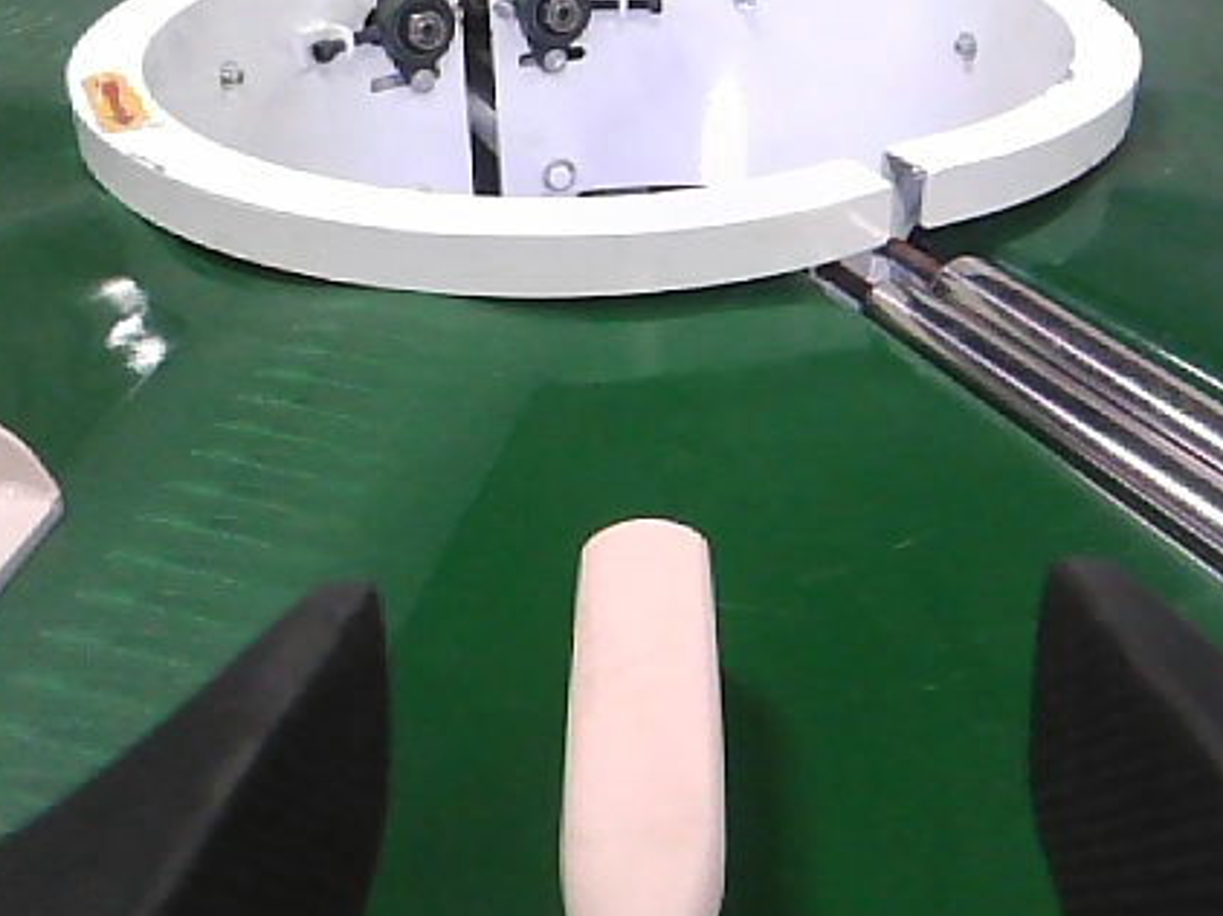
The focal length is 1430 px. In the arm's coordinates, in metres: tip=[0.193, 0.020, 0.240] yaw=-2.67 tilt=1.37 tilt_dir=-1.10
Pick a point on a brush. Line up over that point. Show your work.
Brush: at (647, 746)
Where the gripper would land: below the image
Offset right in the image ~ -0.006 m
Offset up in the image ~ 0.150 m
Image right, in the arm's axes = (cos(yaw), sin(yaw)) = (cos(-2.67), sin(-2.67)) = (-0.891, -0.454)
Image up, in the arm's axes = (-sin(yaw), cos(yaw)) = (0.454, -0.891)
Move = offset right * image right + offset up * image up = -0.006 * (-0.891, -0.454) + 0.150 * (0.454, -0.891) = (0.073, -0.131) m
Target = tip + move = (0.193, 0.020) + (0.073, -0.131) = (0.266, -0.111) m
Distance to move = sqrt(0.073**2 + (-0.131)**2) = 0.150 m
Lined up before moving (within 0.02 m)? 0.150 >= 0.02, so no
